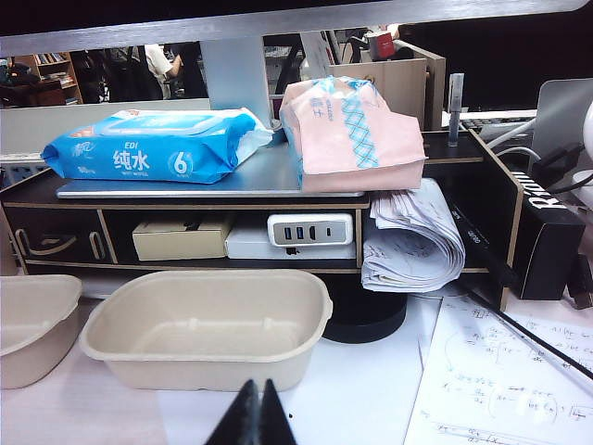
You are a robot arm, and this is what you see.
Where is the pink pack located at (358,130) relative to the blue wipes pack located at (154,145) in the image, left or right?
Right.
In the photo, does the white power strip located at (309,228) lie right or left of the beige paper box located at (208,337)?
Right.
Moving the blue wipes pack located at (154,145) toward the white power strip located at (309,228): up or down, as seen in the picture?
Down.
Up or down: where is the pink pack located at (358,130) in the image relative to the white power strip located at (309,228)?
Up.
